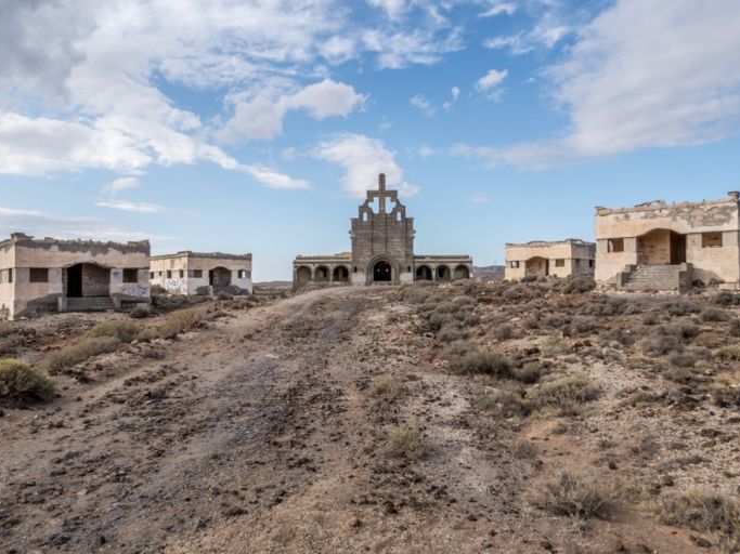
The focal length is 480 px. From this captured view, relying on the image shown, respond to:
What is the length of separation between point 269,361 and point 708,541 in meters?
10.3

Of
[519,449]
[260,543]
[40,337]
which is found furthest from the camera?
[40,337]

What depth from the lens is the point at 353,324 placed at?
2021cm

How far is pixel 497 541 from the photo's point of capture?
4.94 meters

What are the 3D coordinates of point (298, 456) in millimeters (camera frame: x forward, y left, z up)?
(6874, 1041, -2607)

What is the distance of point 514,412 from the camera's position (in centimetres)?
922

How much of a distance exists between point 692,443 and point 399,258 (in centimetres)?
4105

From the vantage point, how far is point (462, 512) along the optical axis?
18.1 ft

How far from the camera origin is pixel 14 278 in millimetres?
25035

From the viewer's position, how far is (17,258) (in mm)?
25087

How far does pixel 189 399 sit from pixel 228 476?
389cm

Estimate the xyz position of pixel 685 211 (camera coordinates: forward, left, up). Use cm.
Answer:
(2468, -1603, 333)

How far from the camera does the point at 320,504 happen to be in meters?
5.43

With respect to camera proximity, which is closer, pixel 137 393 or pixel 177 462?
pixel 177 462

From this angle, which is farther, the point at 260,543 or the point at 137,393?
the point at 137,393

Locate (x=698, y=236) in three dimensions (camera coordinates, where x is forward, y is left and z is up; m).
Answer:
(24.38, -16.48, 2.03)

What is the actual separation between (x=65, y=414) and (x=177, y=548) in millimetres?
5361

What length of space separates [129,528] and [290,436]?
3056 millimetres

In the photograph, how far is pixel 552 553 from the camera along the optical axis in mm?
4764

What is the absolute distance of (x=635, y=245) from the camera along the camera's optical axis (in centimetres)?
2627

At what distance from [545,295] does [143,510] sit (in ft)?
74.0

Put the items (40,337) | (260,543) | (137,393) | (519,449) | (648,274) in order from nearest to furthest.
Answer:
(260,543)
(519,449)
(137,393)
(40,337)
(648,274)
